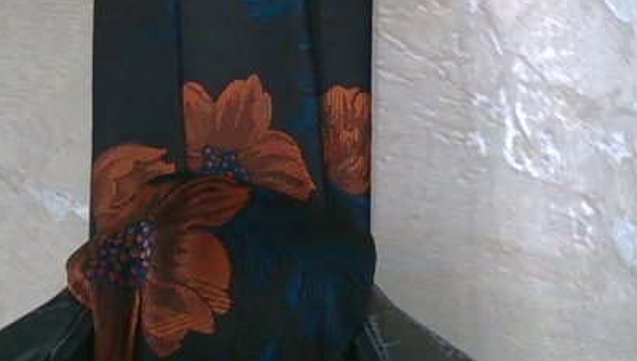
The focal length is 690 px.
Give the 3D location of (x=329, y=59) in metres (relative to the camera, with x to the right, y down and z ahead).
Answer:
(0.002, -0.028, 0.156)

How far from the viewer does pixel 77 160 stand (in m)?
0.16

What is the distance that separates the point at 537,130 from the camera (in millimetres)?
161

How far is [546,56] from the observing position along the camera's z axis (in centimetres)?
16.2

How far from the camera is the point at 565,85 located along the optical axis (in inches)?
6.36

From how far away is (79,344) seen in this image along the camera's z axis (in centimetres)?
8.9

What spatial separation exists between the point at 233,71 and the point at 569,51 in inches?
3.05

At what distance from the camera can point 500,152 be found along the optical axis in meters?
0.16

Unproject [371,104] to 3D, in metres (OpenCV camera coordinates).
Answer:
(0.012, -0.018, 0.161)

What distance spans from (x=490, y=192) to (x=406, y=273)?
0.03 m

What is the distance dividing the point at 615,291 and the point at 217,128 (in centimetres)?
9.5

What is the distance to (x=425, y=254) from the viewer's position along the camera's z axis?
159mm

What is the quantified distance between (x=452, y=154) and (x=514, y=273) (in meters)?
0.03

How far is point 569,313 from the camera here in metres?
0.16

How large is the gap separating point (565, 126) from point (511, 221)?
2.5 centimetres

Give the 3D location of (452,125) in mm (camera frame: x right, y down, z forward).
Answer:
(31, -13, 161)

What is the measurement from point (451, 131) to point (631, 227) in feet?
0.15

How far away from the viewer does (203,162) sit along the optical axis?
0.15m
